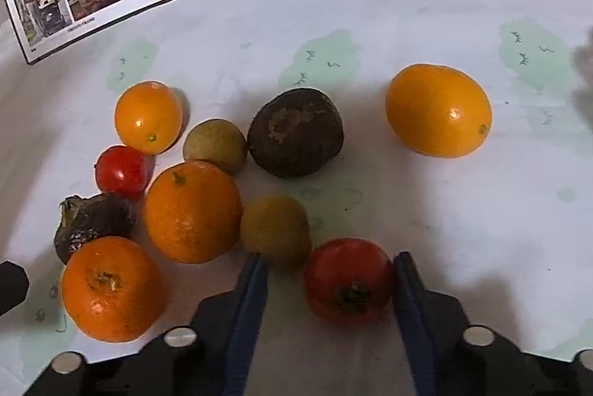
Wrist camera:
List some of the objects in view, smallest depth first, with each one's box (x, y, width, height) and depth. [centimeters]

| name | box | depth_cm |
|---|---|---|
| small red tomato | [304, 238, 91, 86] | 10.8 |
| brown kiwi-like fruit | [240, 196, 72, 75] | 12.8 |
| dark brown avocado | [54, 193, 81, 70] | 13.6 |
| yellow-orange lemon | [385, 64, 107, 94] | 14.0 |
| brown kiwi-like fruit | [247, 88, 97, 91] | 15.4 |
| brown kiwi-like fruit | [183, 118, 64, 58] | 16.2 |
| small red tomato | [95, 145, 59, 54] | 16.7 |
| yellow-orange lemon | [114, 81, 69, 74] | 17.7 |

